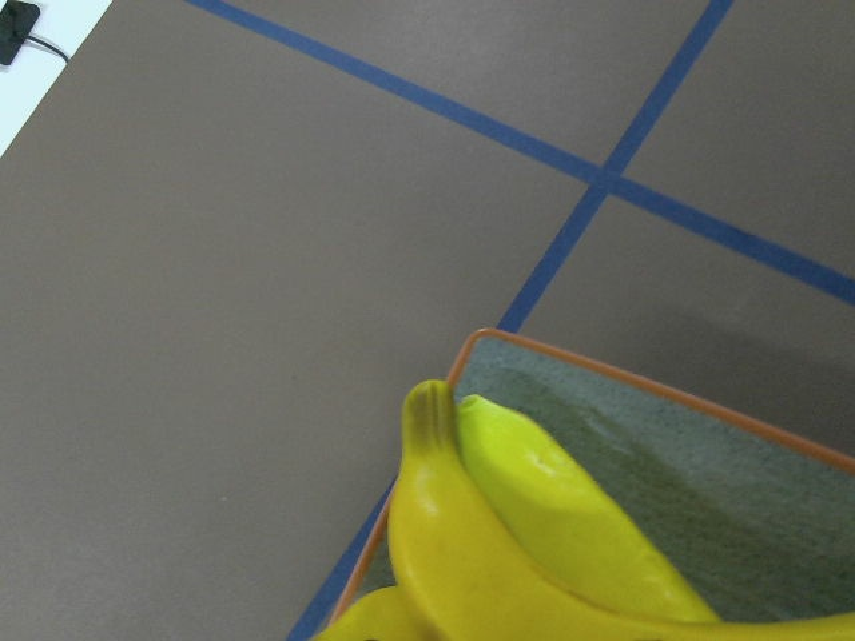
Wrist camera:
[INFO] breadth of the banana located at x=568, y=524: 0.031 m.
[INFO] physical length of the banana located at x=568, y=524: 0.088 m.
